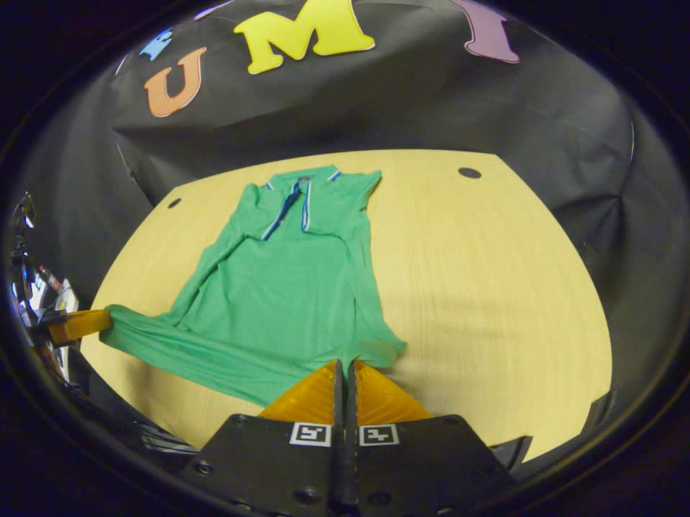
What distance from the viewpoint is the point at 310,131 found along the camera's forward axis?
590 millimetres

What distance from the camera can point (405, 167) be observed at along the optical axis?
19.59 inches

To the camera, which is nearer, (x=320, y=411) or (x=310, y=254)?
(x=320, y=411)

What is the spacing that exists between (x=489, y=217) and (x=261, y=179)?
532 millimetres

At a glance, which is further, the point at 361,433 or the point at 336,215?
the point at 336,215

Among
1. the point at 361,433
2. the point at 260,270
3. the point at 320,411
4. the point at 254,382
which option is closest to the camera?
the point at 361,433

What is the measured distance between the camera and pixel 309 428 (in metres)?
0.062

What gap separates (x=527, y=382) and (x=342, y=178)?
1.667 feet

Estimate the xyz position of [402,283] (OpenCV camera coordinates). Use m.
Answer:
(0.072, 0.034, 0.286)

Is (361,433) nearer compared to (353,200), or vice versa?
(361,433)

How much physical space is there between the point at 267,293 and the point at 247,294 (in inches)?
1.24

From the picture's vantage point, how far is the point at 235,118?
1.756ft

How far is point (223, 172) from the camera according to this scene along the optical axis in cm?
71.7

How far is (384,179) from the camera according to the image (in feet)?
1.538

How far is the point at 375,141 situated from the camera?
1.971 ft

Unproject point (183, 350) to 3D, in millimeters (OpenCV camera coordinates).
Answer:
(-214, 130, 234)

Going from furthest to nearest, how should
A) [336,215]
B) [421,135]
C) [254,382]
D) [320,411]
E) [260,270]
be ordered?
[421,135], [336,215], [260,270], [254,382], [320,411]

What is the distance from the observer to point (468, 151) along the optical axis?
56.4cm

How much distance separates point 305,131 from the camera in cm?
59.0

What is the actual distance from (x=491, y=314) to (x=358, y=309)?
0.163 m

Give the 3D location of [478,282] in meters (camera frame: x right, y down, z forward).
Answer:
(0.171, 0.031, 0.268)

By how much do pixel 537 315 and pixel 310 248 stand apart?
1.117 ft

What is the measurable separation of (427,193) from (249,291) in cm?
36.2
